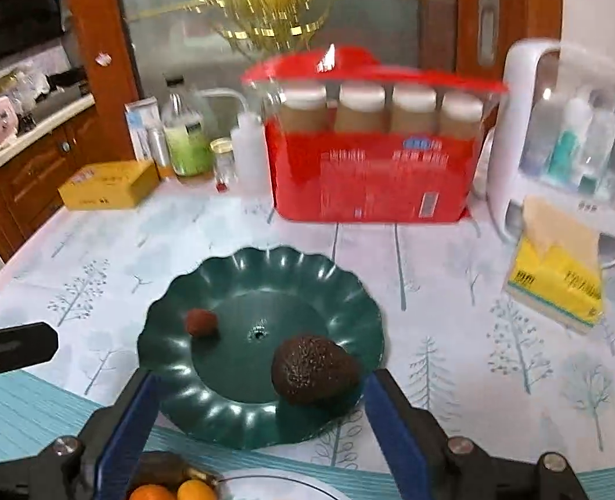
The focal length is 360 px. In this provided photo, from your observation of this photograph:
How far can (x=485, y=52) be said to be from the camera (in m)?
0.48

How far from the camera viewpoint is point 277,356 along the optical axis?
28.5 cm

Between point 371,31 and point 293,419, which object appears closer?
point 293,419

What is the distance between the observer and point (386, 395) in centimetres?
9.9

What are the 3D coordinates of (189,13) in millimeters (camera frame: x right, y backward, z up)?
(-197, -521, 443)

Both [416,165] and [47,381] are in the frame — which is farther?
[416,165]

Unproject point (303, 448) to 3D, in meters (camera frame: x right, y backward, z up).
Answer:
(0.000, -0.264, -0.165)

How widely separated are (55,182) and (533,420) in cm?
174.8

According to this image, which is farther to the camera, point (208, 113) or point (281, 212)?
point (208, 113)

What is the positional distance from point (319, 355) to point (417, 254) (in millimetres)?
240

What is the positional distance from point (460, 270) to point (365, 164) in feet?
0.59

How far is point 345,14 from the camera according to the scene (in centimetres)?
50.0

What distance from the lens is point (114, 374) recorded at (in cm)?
31.3

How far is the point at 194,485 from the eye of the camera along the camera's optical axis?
21.2cm

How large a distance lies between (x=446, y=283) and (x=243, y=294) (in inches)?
9.64

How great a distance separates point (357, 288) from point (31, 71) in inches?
69.27

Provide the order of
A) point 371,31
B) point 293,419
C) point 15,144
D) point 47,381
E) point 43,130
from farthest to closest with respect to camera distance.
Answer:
point 43,130 → point 15,144 → point 371,31 → point 47,381 → point 293,419

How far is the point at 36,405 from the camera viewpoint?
0.27 metres

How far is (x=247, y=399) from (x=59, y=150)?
1570 mm

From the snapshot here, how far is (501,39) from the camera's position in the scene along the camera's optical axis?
456mm

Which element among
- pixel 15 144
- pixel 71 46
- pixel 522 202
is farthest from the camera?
pixel 71 46

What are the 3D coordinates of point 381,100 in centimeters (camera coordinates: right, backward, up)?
(8.9, -38.3, 17.4)

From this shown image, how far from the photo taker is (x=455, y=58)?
0.51 m
